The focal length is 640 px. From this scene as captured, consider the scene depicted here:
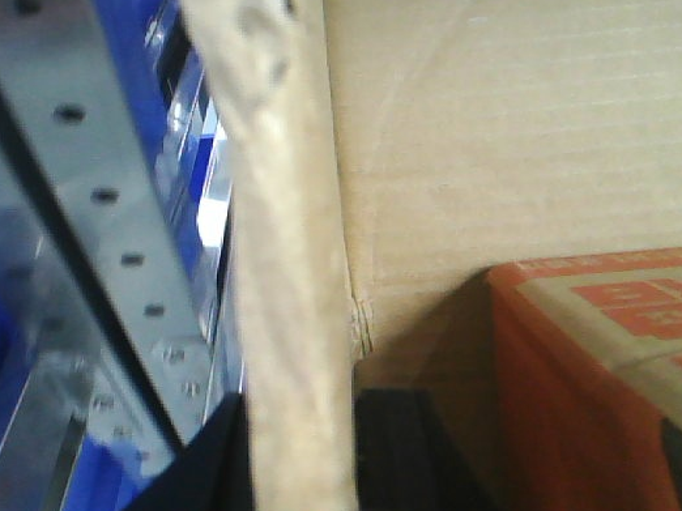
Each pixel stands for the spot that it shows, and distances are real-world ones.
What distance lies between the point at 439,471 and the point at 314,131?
0.045 metres

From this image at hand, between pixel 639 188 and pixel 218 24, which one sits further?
pixel 639 188

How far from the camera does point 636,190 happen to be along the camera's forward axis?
0.787 feet

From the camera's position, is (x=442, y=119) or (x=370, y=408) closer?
(x=370, y=408)

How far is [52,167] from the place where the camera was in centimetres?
29.0

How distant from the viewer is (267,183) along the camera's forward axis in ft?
0.199

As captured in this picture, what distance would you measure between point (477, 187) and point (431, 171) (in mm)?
18

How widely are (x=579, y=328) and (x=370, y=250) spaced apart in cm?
10.4

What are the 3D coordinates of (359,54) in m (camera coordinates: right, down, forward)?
(0.007, -0.069, 0.222)

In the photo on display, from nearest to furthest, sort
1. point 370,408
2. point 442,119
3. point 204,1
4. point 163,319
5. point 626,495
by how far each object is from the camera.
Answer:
point 204,1, point 370,408, point 626,495, point 442,119, point 163,319

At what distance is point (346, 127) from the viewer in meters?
0.232

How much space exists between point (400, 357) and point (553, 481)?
8.2cm

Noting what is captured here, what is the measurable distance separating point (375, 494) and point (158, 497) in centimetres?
2.5

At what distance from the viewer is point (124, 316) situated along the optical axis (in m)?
0.371

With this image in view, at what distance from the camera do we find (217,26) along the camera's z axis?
57 mm

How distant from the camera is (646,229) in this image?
241mm

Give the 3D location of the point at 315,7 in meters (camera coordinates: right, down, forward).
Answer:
(-0.008, -0.078, 0.203)

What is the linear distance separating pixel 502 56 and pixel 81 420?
14.13 inches

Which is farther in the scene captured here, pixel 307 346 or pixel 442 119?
pixel 442 119

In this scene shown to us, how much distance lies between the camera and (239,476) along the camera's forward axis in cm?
8.4

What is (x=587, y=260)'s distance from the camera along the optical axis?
227 millimetres

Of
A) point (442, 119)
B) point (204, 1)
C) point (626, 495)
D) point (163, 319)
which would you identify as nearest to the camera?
point (204, 1)

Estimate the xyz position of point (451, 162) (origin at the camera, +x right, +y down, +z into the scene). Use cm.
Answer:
(4.0, -3.4, 23.5)
